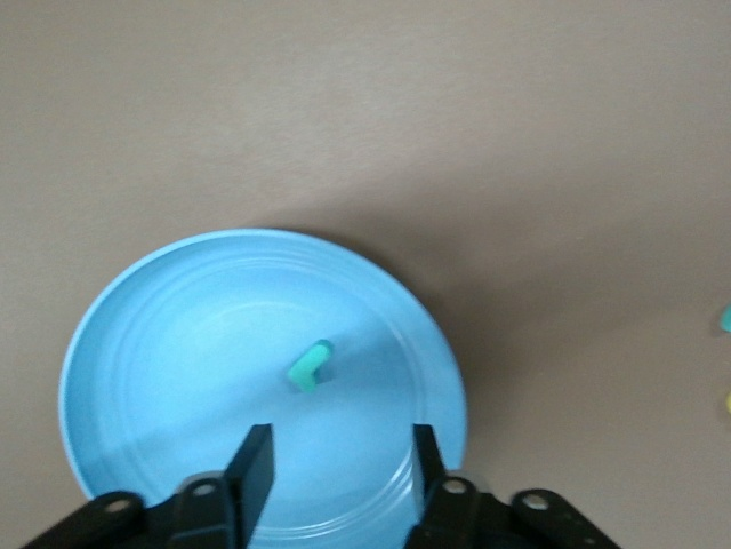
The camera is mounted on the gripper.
Operator: Along the approach vector, what's the offset from the TCP to the blue plate @ (171,367) (centimeters)? A rough figure will do. Just the number.
Robot: 6
Operator: Would the gripper have to move left or right to meet the blue plate @ (171,367)?
Robot: left
